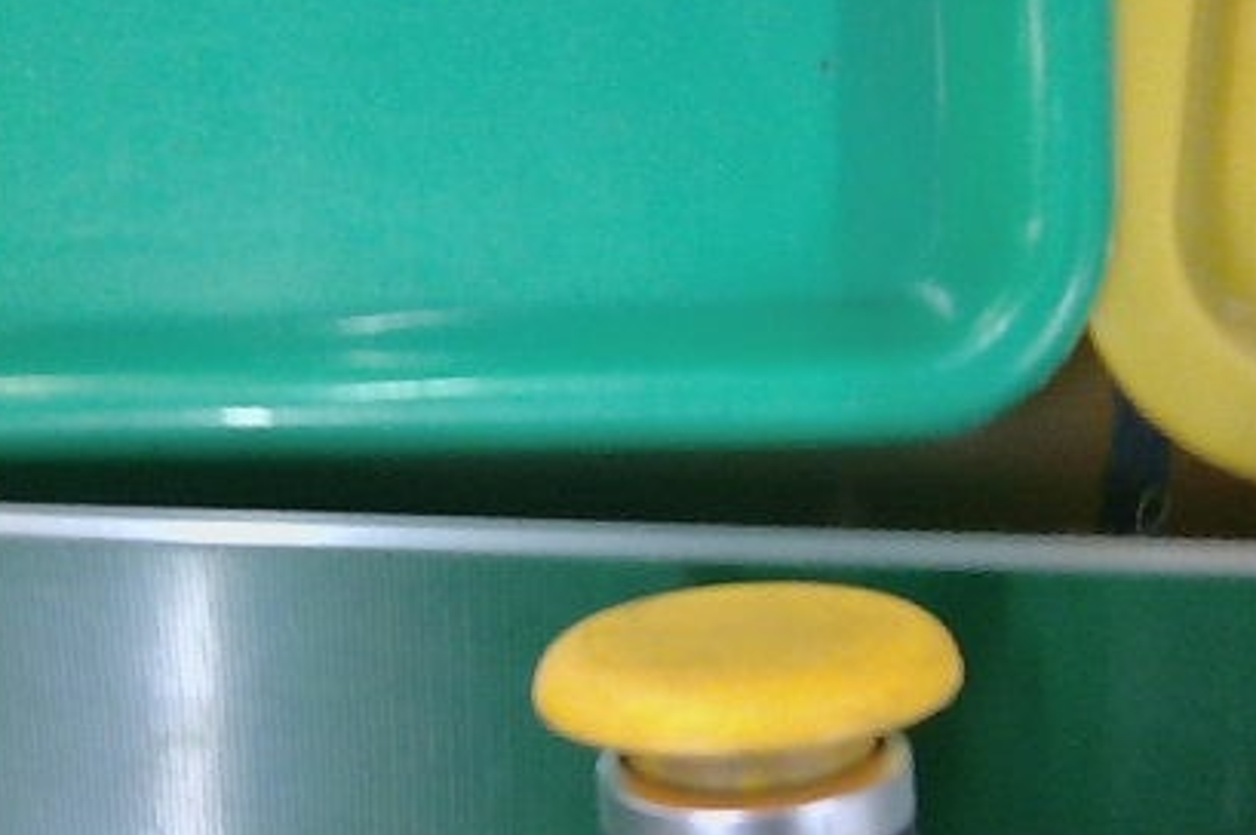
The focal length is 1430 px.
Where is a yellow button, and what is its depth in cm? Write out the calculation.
Pixel: (738, 679)
Endpoints: (535, 697), (961, 673)
Size in the image = sqrt((961 - 535)**2 + (697 - 673)**2) = 427 px
Real size ~ 4.1 cm
Depth = focal length * real size / size in the image = 1430 * 4.1 / 427 = 13.7 cm
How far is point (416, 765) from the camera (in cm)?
16.5
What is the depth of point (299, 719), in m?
0.17
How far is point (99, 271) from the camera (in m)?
0.23
